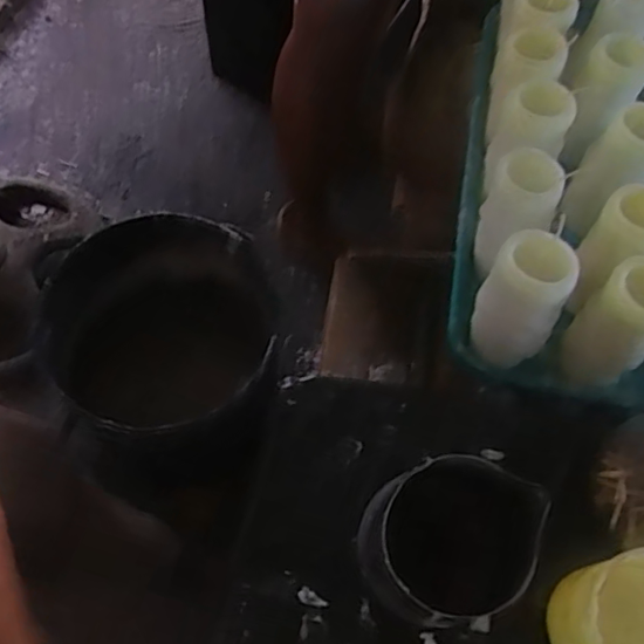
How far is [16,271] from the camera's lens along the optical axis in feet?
4.530

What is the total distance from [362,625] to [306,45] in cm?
98.2

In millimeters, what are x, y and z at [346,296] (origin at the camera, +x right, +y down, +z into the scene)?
(44, -46, 1244)

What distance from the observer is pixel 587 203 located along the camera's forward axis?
1.823ft

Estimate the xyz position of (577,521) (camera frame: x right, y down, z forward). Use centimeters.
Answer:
(16.0, 12.5, 42.9)

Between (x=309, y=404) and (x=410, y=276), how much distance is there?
0.716 m

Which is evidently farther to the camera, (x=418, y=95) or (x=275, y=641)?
(x=418, y=95)

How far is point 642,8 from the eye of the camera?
0.576 m

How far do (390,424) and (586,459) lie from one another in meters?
0.126

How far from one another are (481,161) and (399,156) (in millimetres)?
827

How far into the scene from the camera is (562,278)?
44.1 centimetres

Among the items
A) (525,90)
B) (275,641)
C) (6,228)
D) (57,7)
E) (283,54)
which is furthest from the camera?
(57,7)

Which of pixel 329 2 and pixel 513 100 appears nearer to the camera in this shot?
pixel 513 100

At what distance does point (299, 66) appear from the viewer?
3.990ft

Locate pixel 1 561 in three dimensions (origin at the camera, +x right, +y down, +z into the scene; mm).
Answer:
(-168, 126, 359)

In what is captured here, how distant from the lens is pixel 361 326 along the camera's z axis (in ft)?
4.109

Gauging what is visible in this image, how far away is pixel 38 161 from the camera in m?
1.588

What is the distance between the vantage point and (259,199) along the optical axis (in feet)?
5.083

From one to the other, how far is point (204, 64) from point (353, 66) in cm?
82.9

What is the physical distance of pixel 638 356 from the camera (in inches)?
18.54

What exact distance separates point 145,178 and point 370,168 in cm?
52.0

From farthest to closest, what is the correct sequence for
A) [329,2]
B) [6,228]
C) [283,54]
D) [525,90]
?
[6,228]
[283,54]
[329,2]
[525,90]

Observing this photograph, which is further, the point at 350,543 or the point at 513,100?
the point at 513,100
